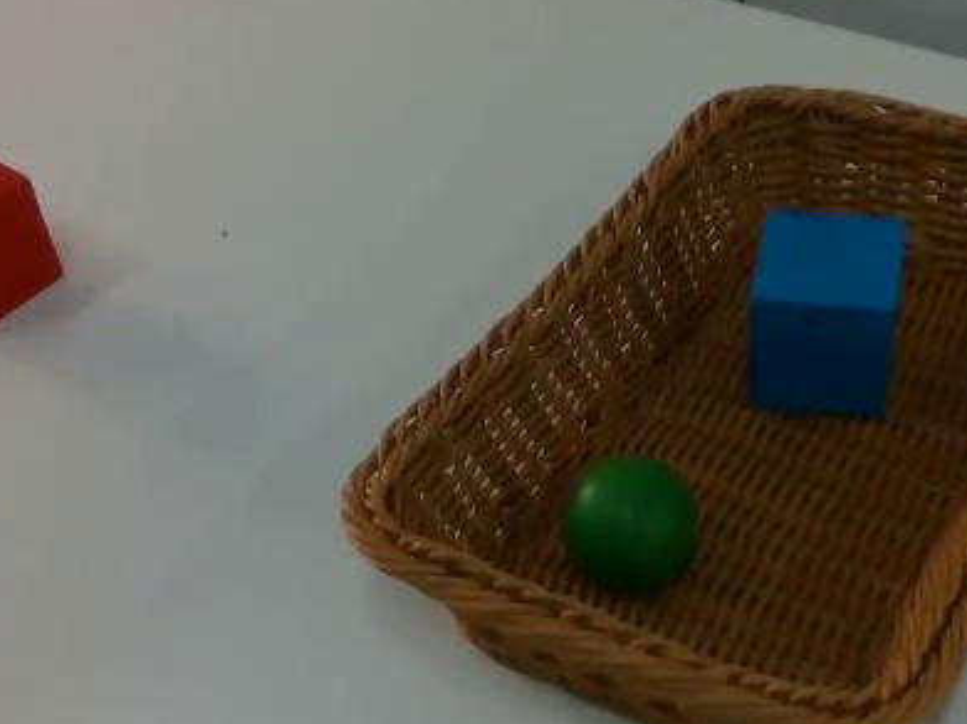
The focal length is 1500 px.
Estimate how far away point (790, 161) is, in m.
0.611
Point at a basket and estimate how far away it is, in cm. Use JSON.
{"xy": [824, 614], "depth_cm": 48.9}
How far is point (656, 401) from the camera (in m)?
0.556
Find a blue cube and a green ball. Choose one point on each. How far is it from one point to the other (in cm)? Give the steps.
Blue cube: pixel (824, 285), depth ≈ 51.5 cm
Green ball: pixel (634, 507), depth ≈ 47.3 cm
Difference in the image plane ≈ 10.2 cm
Depth difference = 51.5 - 47.3 = 4.2 cm
Straight-line distance = sqrt(difference in the image plane^2 + depth difference^2) = sqrt(10.2^2 + 4.2^2) = 11.0 cm
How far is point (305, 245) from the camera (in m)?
0.643
